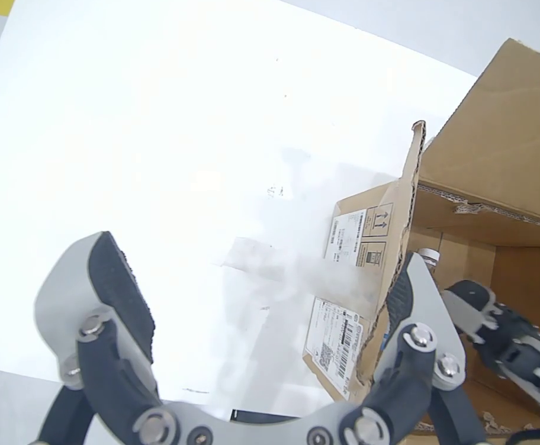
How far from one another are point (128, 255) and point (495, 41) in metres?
0.713

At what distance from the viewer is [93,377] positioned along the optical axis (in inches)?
2.62

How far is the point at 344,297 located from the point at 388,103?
316mm

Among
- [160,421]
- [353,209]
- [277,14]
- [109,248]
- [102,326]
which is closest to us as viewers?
[160,421]

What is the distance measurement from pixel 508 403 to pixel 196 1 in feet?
2.326

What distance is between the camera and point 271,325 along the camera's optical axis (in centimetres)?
39.5

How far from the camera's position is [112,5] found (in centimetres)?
38.1

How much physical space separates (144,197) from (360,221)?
0.277 metres

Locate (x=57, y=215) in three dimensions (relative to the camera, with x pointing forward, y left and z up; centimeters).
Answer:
(35.3, 27.7, 1.0)

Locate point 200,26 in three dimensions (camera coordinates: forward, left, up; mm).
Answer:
(402, 98, 277)

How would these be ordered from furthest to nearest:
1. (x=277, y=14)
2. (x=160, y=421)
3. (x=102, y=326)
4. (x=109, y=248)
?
(x=277, y=14), (x=109, y=248), (x=102, y=326), (x=160, y=421)

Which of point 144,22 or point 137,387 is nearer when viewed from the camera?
point 137,387

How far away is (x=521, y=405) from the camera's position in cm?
34.9

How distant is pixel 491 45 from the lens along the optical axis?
0.498m

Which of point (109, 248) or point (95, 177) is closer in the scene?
point (109, 248)

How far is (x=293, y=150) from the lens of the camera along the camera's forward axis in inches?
16.39

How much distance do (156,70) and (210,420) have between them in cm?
43.8

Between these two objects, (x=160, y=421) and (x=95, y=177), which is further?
(x=95, y=177)

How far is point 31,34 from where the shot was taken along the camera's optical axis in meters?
0.358

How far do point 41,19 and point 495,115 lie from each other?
540 millimetres

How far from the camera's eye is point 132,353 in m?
0.081

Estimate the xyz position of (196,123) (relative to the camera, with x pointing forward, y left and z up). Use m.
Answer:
(0.393, 0.101, 0.136)

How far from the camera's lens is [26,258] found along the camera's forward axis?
34.2 cm
